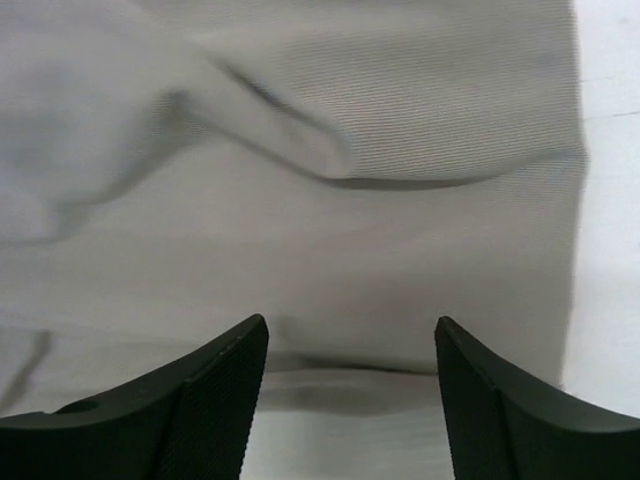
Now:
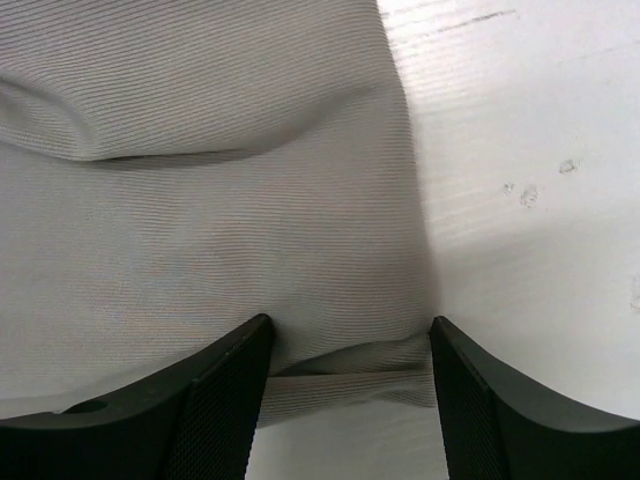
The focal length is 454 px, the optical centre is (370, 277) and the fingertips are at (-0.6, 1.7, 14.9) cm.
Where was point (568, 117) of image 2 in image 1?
out of view
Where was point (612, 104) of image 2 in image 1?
out of view
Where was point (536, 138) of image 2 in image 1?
out of view
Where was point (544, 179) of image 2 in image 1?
out of view
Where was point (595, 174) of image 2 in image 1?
out of view
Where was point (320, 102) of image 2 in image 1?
[516, 160]
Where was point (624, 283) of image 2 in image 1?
out of view
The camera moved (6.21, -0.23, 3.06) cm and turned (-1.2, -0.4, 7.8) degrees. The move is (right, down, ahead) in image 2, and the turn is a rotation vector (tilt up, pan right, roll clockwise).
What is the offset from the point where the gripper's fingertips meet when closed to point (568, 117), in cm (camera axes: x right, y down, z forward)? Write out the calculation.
In image 1: out of view, so can't triangulate
Depth by eye ~ 13.9 cm
Right of the camera ~ 6.2 cm
Down from the camera ~ -5.0 cm
From the fingertips = (right, down, depth) - fingertips = (6.2, -5.0, 13.9) - (-0.6, 1.7, 14.9) = (6.8, -6.7, -1.0) cm
Between the fingers? no
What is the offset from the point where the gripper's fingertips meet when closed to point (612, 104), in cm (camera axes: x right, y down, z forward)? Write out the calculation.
In image 1: out of view, so can't triangulate
Depth by eye ~ 13.8 cm
Right of the camera = (x - centre x) * depth / focal length = (612 - 370) * 13.8 / 454 = 7.4 cm
Down from the camera = (y - centre y) * depth / focal length = (104 - 277) * 13.8 / 454 = -5.3 cm
From the fingertips = (right, down, depth) - fingertips = (7.4, -5.3, 13.8) - (-0.6, 1.7, 14.9) = (8.0, -7.0, -1.1) cm
Between the fingers? no
